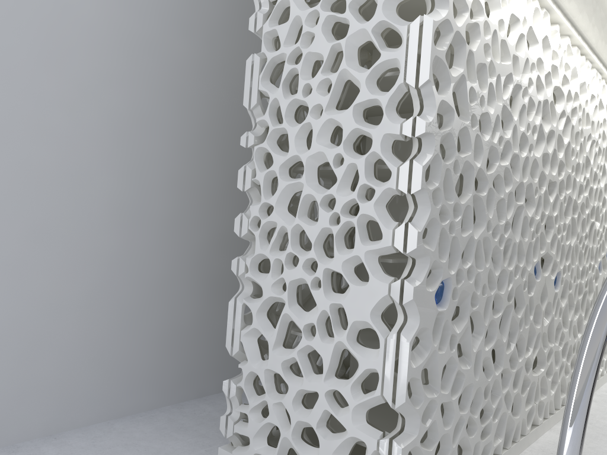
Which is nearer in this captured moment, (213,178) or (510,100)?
(510,100)

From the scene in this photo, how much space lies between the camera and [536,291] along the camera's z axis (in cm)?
380

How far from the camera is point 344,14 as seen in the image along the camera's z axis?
2756 millimetres

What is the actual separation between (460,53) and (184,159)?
7.54ft

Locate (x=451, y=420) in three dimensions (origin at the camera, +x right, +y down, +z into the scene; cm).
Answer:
(80, 105, 284)

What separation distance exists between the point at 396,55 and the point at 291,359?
1.69 metres

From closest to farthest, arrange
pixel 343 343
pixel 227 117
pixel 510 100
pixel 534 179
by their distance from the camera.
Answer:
pixel 343 343, pixel 510 100, pixel 534 179, pixel 227 117

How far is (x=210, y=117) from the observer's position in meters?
4.32

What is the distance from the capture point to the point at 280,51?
10.0ft

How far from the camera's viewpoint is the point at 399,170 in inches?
98.4

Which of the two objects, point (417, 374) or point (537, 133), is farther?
point (537, 133)

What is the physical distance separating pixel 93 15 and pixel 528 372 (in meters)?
3.93

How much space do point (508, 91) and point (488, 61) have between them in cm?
37

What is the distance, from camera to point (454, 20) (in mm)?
2581

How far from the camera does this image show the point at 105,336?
373 centimetres

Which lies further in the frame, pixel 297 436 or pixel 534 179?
pixel 534 179

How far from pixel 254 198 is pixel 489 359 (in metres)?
1.74

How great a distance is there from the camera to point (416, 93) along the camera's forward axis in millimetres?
2494

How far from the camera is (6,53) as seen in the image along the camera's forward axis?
3.14 metres

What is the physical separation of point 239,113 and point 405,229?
8.15ft

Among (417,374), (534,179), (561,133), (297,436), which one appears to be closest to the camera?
(417,374)

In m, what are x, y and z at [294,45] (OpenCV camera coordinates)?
(-0.05, -1.03, 2.98)

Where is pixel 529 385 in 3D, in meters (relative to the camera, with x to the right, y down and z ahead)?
(1.64, 1.15, 3.81)
